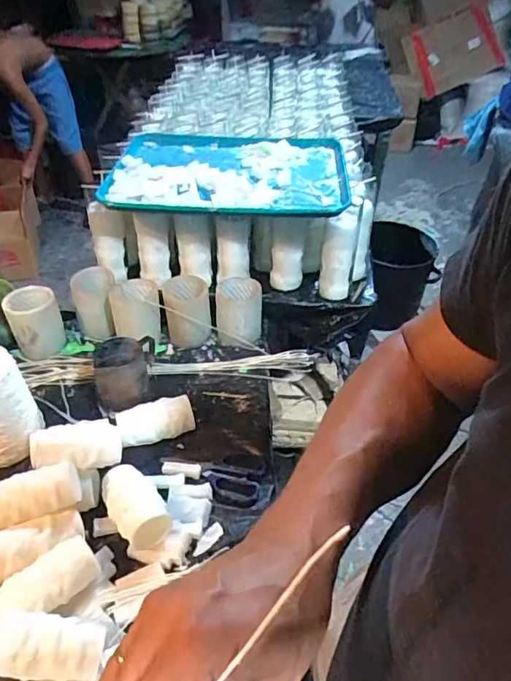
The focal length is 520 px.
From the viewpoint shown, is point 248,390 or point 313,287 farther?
point 313,287

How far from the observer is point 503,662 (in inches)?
8.74

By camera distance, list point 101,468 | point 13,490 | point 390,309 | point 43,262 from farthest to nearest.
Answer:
point 43,262 > point 390,309 > point 101,468 > point 13,490

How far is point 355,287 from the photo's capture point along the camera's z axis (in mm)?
1110

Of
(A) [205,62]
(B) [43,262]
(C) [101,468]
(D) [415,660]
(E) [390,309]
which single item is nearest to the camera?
(D) [415,660]

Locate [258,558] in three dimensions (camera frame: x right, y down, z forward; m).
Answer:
(0.002, 0.115, 0.275)

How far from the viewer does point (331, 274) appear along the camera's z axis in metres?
1.020

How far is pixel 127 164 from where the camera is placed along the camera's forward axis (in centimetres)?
101.1

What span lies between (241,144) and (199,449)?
0.652 meters

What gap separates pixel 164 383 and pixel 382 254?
1.124 m

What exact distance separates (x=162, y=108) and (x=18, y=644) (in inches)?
49.99

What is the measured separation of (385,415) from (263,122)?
1125mm

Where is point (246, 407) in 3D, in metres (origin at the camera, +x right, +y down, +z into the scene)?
(-0.016, 0.118, 0.919)

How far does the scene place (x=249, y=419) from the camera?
901 mm

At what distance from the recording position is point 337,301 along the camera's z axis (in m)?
1.062

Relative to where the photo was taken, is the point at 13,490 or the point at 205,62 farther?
the point at 205,62

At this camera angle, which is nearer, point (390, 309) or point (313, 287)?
point (313, 287)

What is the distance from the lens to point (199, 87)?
5.034 ft

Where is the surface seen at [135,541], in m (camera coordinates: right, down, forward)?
(-0.161, 0.269, 0.698)

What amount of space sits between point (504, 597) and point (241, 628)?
117 mm

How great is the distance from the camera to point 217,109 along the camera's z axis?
1.378 m

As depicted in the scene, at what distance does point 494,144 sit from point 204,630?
7.768ft

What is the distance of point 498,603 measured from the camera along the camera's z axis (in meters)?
0.231
